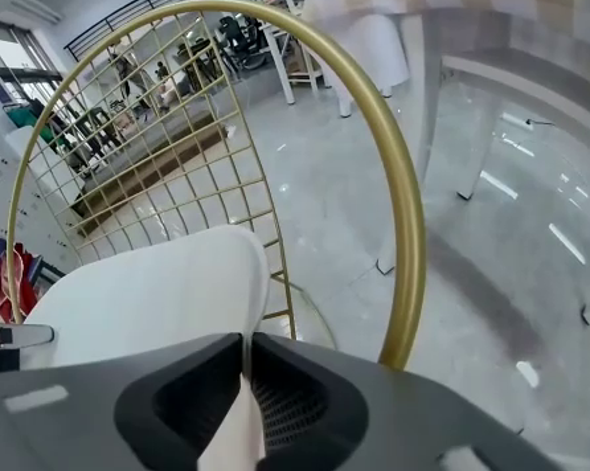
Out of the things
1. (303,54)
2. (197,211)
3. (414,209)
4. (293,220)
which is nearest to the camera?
(414,209)

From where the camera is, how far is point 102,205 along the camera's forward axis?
4.445 feet

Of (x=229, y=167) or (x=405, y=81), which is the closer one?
(x=405, y=81)

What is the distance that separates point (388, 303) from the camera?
22.96 inches

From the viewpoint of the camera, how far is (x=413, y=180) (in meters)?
0.083

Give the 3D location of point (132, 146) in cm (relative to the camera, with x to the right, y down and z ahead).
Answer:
(-176.1, -103.7, 167.7)

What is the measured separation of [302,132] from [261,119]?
0.588 metres

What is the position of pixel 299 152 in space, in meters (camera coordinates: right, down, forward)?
(0.039, -0.493, 1.170)

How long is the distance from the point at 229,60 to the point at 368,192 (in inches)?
145.51

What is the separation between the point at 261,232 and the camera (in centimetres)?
86.0

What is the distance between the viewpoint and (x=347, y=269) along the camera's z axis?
0.681 metres

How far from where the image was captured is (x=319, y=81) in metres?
2.003

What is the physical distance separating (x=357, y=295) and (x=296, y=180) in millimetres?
639

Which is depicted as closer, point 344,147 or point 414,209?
point 414,209

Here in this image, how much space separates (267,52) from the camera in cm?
249.0

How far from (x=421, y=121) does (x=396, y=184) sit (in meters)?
0.266

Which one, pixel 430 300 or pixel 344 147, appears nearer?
pixel 430 300

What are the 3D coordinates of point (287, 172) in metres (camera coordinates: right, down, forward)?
(-0.033, -0.343, 1.080)

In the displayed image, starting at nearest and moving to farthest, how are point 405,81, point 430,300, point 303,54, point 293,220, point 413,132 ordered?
point 405,81, point 413,132, point 430,300, point 293,220, point 303,54

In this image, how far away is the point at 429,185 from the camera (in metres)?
0.811

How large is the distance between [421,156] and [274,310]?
22.75 inches

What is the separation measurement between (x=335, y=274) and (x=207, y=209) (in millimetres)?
756

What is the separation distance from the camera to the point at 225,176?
1192 mm
